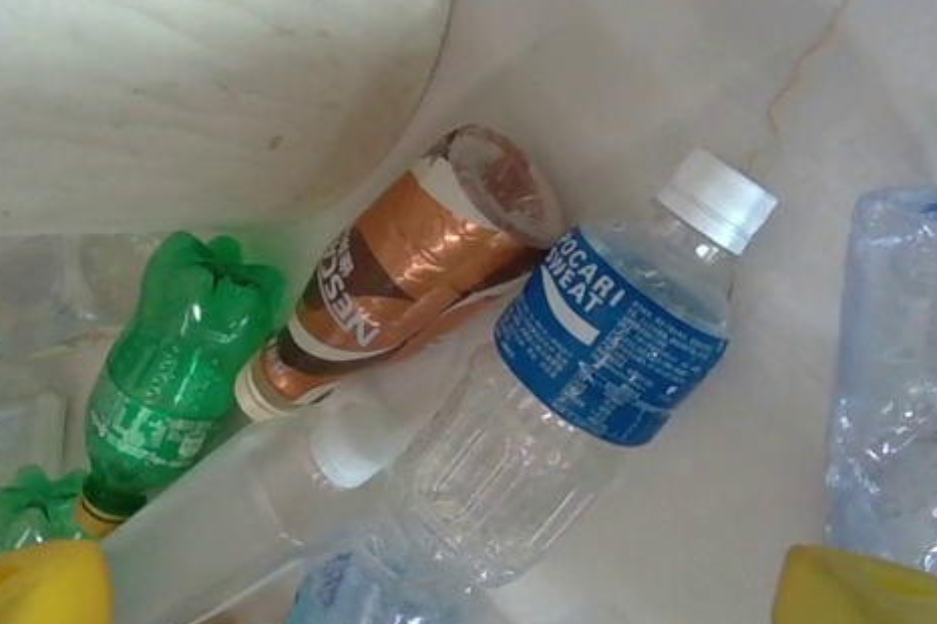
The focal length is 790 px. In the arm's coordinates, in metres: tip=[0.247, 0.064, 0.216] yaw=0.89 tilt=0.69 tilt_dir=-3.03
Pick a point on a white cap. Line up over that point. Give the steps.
White cap: pixel (710, 196)
Spot straight below the gripper: (743, 395)
Offset right in the image ~ -0.002 m
Offset up in the image ~ 0.063 m
Image right, in the arm's axes = (cos(yaw), sin(yaw)) = (cos(0.89), sin(0.89)) = (0.629, 0.777)
Image up, in the arm's axes = (-sin(yaw), cos(yaw)) = (-0.777, 0.629)
Move = offset right * image right + offset up * image up = -0.002 * (0.629, 0.777) + 0.063 * (-0.777, 0.629) = (-0.050, 0.038) m
New position = tip + move = (0.247, 0.064) + (-0.050, 0.038) = (0.197, 0.102) m
Distance to move = sqrt((-0.050)**2 + 0.038**2) = 0.063 m
Lined up to begin with (within 0.02 m)? 0.063 >= 0.02, so no
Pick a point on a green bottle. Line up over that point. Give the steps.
Green bottle: pixel (161, 399)
Spot straight below the gripper: (743, 395)
Offset right in the image ~ -0.230 m
Offset up in the image ~ -0.013 m
Image right, in the arm's axes = (cos(yaw), sin(yaw)) = (cos(0.89), sin(0.89)) = (0.629, 0.777)
Image up, in the arm's axes = (-sin(yaw), cos(yaw)) = (-0.777, 0.629)
Move = offset right * image right + offset up * image up = -0.230 * (0.629, 0.777) + (-0.013) * (-0.777, 0.629) = (-0.135, -0.187) m
New position = tip + move = (0.247, 0.064) + (-0.135, -0.187) = (0.112, -0.123) m
Distance to move = sqrt((-0.135)**2 + (-0.187)**2) = 0.231 m
Lined up to begin with (within 0.02 m)? 0.231 >= 0.02, so no
